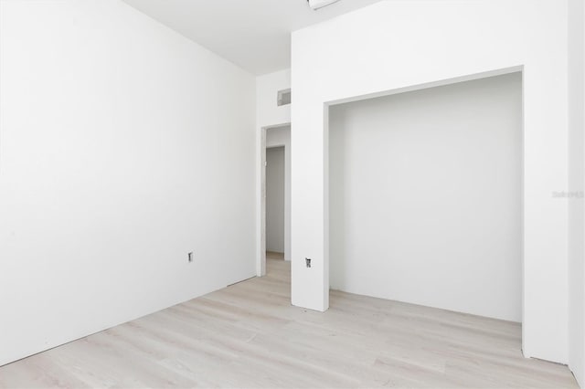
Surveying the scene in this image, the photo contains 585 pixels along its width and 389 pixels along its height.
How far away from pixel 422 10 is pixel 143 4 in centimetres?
266

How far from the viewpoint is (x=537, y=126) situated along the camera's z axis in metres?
2.12

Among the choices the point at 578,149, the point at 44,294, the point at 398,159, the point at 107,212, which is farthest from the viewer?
the point at 398,159

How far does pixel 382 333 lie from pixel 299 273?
1.04 m

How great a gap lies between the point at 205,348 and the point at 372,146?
2757 mm

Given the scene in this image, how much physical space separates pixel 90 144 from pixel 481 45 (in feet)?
11.2

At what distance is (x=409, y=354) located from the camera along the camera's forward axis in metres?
2.20

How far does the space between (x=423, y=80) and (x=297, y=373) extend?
2569mm

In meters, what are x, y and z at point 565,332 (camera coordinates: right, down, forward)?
(1.93, 0.98, 2.04)

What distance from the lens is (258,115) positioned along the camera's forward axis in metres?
4.50

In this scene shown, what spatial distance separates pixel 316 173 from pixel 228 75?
2.07 m

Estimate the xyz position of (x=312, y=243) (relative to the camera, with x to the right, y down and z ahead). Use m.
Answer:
(0.21, 0.53, 3.13)

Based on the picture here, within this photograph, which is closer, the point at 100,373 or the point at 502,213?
the point at 100,373

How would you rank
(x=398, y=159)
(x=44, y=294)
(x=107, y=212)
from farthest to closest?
(x=398, y=159)
(x=107, y=212)
(x=44, y=294)

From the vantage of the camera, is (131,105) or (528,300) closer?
(528,300)

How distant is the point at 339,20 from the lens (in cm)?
300

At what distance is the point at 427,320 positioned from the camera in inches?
111

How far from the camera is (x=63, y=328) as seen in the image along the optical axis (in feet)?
7.77

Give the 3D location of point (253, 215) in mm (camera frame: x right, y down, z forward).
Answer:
(-601, 318, 4465)

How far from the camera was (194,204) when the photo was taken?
139 inches

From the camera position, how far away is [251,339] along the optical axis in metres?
2.46

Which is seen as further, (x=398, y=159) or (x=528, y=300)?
(x=398, y=159)

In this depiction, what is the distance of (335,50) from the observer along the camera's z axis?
3012 mm
